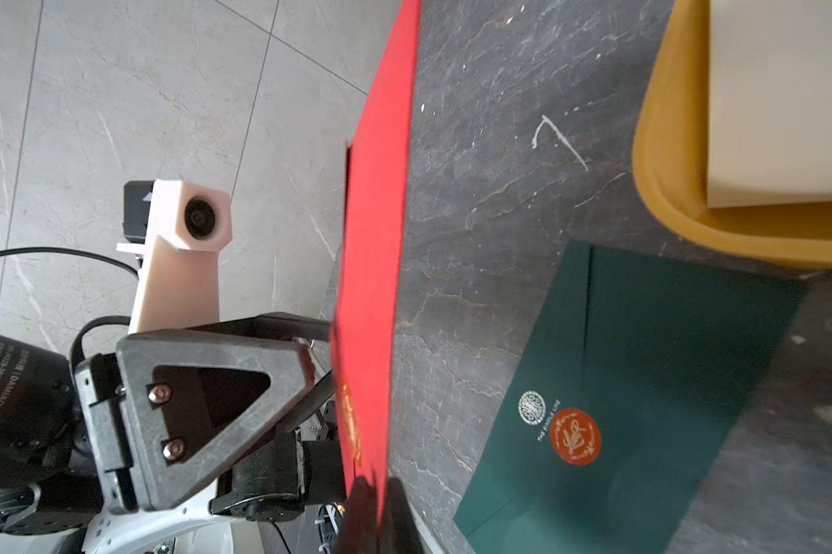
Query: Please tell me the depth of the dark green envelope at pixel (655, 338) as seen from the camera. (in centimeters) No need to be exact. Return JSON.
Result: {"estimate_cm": 18}
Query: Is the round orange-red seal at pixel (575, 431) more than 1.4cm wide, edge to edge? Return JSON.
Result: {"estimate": true}
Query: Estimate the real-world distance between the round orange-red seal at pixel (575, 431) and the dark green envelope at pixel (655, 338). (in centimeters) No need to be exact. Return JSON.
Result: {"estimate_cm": 7}
